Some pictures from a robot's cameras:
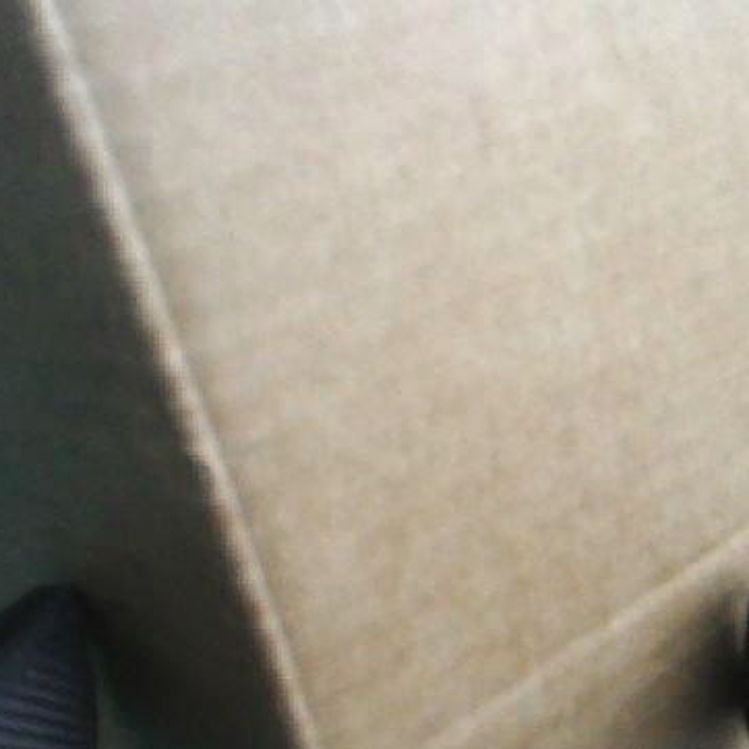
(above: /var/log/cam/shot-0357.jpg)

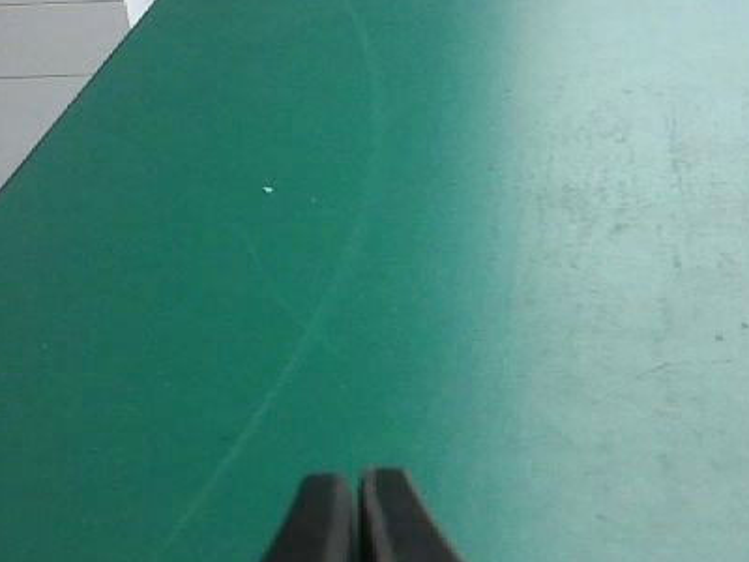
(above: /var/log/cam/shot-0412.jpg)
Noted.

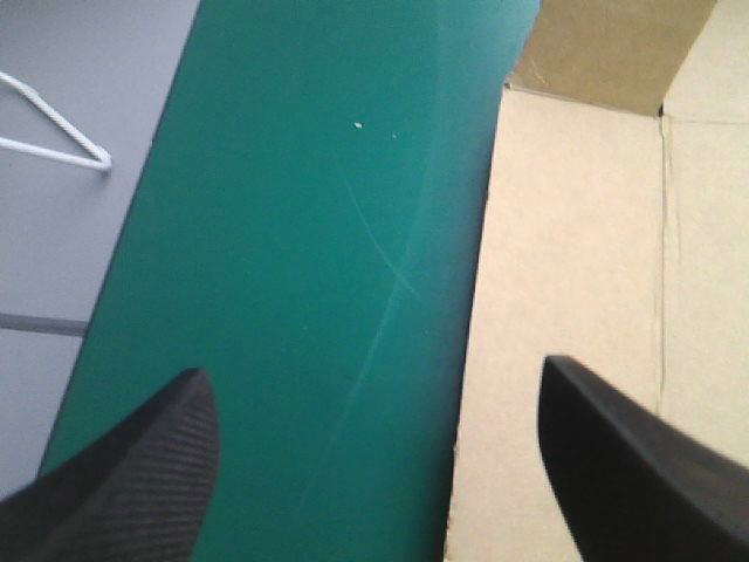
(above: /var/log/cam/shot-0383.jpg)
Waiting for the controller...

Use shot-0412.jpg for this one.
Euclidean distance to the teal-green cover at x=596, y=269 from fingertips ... 32.2cm.
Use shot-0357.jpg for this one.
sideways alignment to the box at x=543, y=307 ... 1.2cm to the right.
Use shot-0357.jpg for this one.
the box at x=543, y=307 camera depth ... 10.4cm.
